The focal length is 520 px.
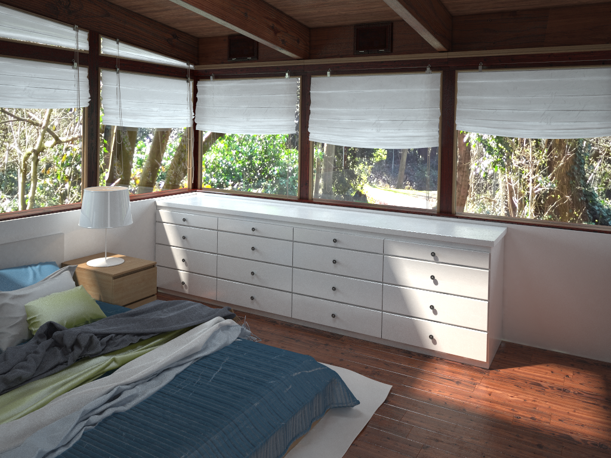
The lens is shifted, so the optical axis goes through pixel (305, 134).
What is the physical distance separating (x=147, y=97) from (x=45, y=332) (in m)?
2.61

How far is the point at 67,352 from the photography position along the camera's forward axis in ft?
8.90

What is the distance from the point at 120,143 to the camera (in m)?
4.79

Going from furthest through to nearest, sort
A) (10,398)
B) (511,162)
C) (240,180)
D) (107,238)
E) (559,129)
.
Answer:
(240,180) → (107,238) → (511,162) → (559,129) → (10,398)

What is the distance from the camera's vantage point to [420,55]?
4376 mm

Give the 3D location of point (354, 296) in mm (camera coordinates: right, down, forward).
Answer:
(371, 1234, 3976)

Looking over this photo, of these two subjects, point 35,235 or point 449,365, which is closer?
point 449,365

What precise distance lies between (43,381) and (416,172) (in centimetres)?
308

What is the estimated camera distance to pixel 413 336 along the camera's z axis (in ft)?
12.3

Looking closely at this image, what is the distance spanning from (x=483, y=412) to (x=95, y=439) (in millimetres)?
2088

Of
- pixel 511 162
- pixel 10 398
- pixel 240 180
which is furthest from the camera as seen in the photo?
pixel 240 180

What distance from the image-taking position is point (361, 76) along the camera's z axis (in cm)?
462

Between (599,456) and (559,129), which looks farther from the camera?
(559,129)

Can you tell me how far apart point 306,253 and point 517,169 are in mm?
1786

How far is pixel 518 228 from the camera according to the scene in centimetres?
395

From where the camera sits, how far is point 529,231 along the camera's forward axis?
3.91 meters

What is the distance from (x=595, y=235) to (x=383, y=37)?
2.30 metres

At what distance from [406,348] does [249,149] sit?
8.05 feet

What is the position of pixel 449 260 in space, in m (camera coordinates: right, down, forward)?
(1.00, 0.88, 3.62)

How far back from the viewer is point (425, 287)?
3.70m

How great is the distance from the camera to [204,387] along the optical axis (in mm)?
2617

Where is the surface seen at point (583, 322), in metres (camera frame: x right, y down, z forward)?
(2.00, 1.35, 3.74)

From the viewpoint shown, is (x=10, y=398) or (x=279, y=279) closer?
(x=10, y=398)
